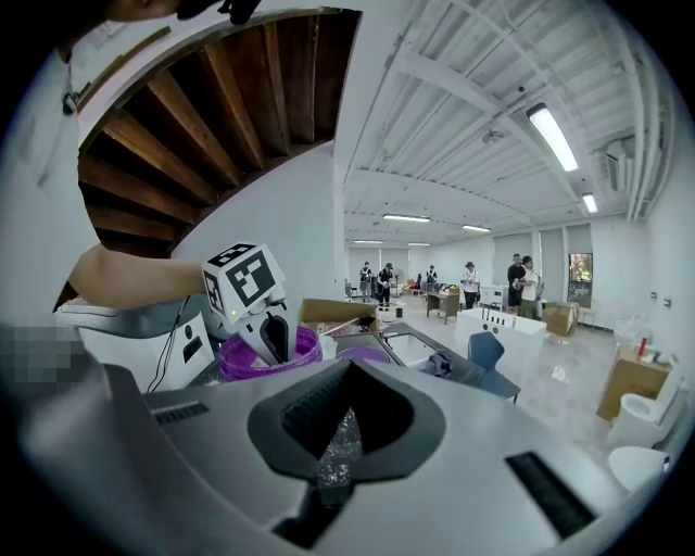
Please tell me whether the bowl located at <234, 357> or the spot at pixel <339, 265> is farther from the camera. The spot at pixel <339, 265>.
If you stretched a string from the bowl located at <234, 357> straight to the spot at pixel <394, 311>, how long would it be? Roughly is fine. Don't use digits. Fifteen feet.
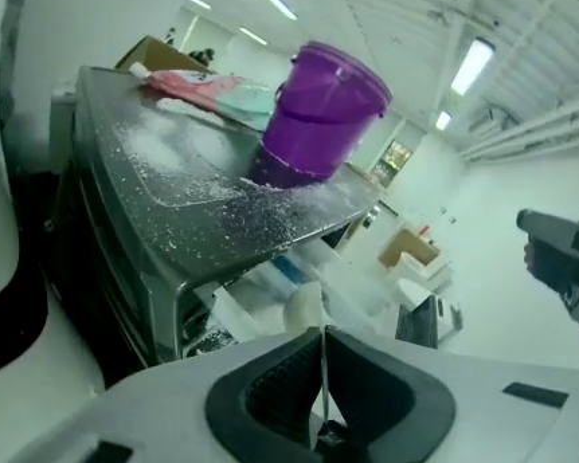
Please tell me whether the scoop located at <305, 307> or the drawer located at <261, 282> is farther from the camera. The drawer.
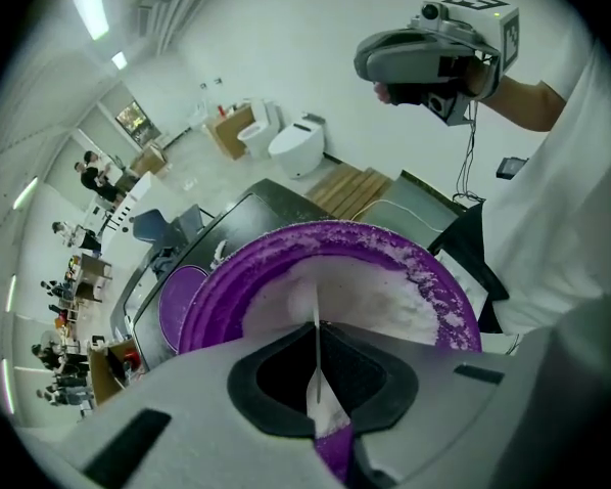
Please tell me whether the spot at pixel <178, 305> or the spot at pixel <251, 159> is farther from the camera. The spot at pixel <251, 159>.
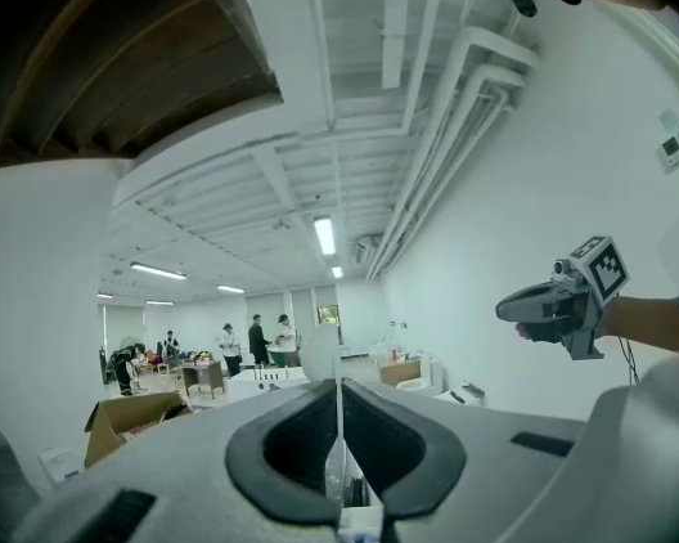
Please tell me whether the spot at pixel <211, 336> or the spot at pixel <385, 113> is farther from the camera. The spot at pixel <211, 336>.
